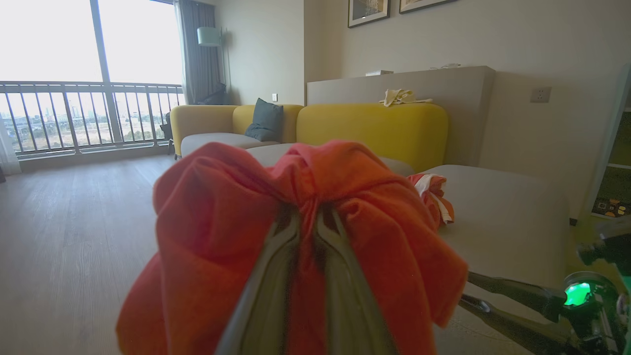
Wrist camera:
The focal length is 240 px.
what's the real distance the spot at x=53, y=116 to the spot at x=84, y=341
Tell me briefly.
=> It comes to 315 cm.
How far from the camera would you say the spot at x=122, y=114 is? Tell me briefly.
=> I'd say 302 cm.
How much further away from here is the spot at x=53, y=116 than the spot at x=84, y=341? Tell me briefly.
=> The gap is 192 cm.
